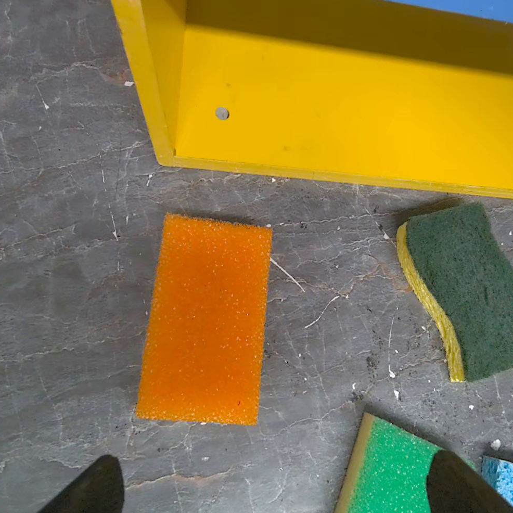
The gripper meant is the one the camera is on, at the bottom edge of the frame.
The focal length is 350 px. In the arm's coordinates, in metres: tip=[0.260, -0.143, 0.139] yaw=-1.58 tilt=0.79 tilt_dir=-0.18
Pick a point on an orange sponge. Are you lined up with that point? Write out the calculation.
Orange sponge: at (200, 383)
Spot straight below the gripper: (243, 436)
Offset right in the picture ≈ -0.027 m
Offset up in the picture ≈ 0.029 m
Picture right, in the arm's axes = (cos(yaw), sin(yaw)) = (cos(-1.58), sin(-1.58)) = (-0.009, -1.000)
Picture up, in the arm's axes = (-sin(yaw), cos(yaw)) = (1.000, -0.009)
Move = offset right × picture right + offset up × picture up = -0.027 × (-0.009, -1.000) + 0.029 × (1.000, -0.009) = (0.029, 0.027) m
Goal = tip + move = (0.260, -0.143) + (0.029, 0.027) = (0.289, -0.116) m
Length of the move = √(0.029² + 0.027²) = 0.040 m
Lined up (within 0.02 m)? 0.040 ≥ 0.02, so no
